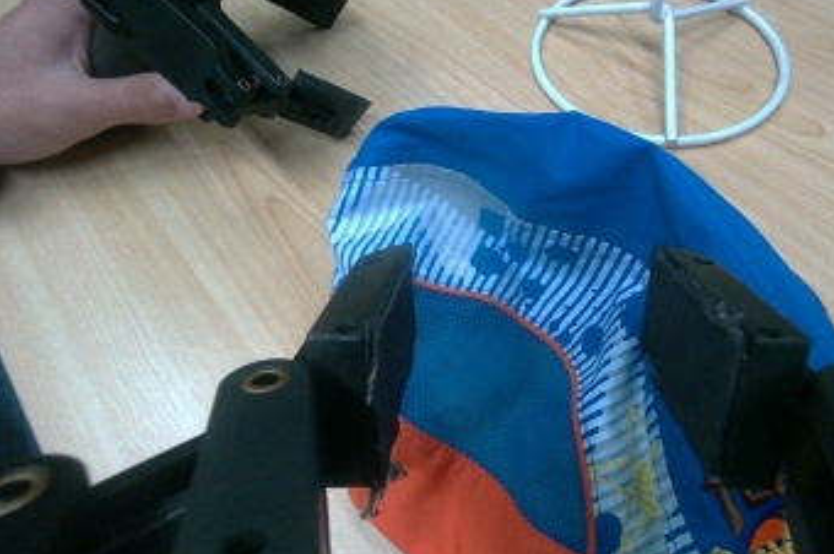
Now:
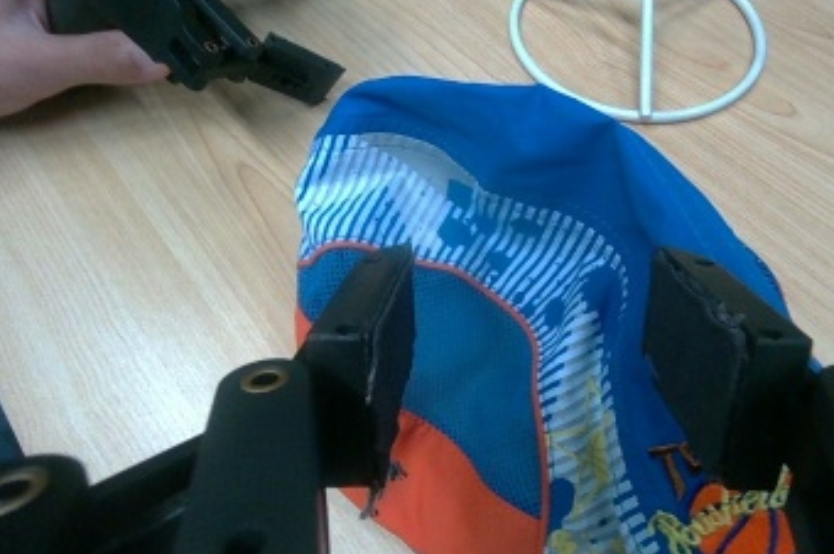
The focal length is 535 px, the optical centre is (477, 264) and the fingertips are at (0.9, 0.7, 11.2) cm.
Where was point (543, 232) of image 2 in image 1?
[578, 259]
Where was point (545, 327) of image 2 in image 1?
[583, 355]
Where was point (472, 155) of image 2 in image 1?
[504, 183]
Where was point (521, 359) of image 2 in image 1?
[559, 388]
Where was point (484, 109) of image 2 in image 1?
[516, 136]
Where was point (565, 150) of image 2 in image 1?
[601, 175]
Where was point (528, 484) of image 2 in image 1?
[572, 519]
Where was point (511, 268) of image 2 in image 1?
[545, 295]
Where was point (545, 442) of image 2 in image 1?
[589, 475]
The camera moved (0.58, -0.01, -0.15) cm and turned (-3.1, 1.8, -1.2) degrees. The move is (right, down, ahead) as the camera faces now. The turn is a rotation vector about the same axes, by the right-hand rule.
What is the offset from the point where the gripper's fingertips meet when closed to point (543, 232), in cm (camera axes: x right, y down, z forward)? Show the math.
Match in image 1: (578, 259)
Lens distortion: small
Corrected for the turn = (578, 259) rotated by (3.1, -1.8, 1.2) degrees = (561, 232)
Parallax in x = 561 - 543 = 18 px
Pixels from centre = 561 - 477 = 84 px
Depth = (focal length * move right - pixels from centre * move ahead) / parallax = (535 * 0.58 - 84 * (-0.15)) / 18 = (310.3 - (-12.6)) / 18 = 322.9 / 18 = 17.9 cm
Right of the camera = (x - centre x) * depth / focal length = (543 - 477) * 17.9 / 535 = 2.2 cm
Down from the camera = (y - centre y) * depth / focal length = (232 - 264) * 17.9 / 535 = -1.1 cm
From the fingertips = (right, down, depth) - fingertips = (2.2, -1.1, 17.9) - (0.9, 0.7, 11.2) = (1.3, -1.8, 6.7) cm
Between the fingers? no
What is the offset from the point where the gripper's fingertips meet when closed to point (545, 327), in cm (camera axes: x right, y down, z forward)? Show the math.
Match in image 1: (583, 355)
Lens distortion: small
Corrected for the turn = (583, 355) rotated by (3.1, -1.8, 1.2) degrees = (563, 327)
Parallax in x = 563 - 545 = 18 px
Pixels from centre = 563 - 477 = 86 px
Depth = (focal length * move right - pixels from centre * move ahead) / parallax = (535 * 0.58 - 86 * (-0.15)) / 18 = (310.3 - (-12.9)) / 18 = 323.2 / 18 = 18.0 cm
Right of the camera = (x - centre x) * depth / focal length = (545 - 477) * 18.0 / 535 = 2.3 cm
Down from the camera = (y - centre y) * depth / focal length = (327 - 264) * 18.0 / 535 = 2.1 cm
From the fingertips = (right, down, depth) - fingertips = (2.3, 2.1, 18.0) - (0.9, 0.7, 11.2) = (1.4, 1.4, 6.8) cm
Between the fingers? no
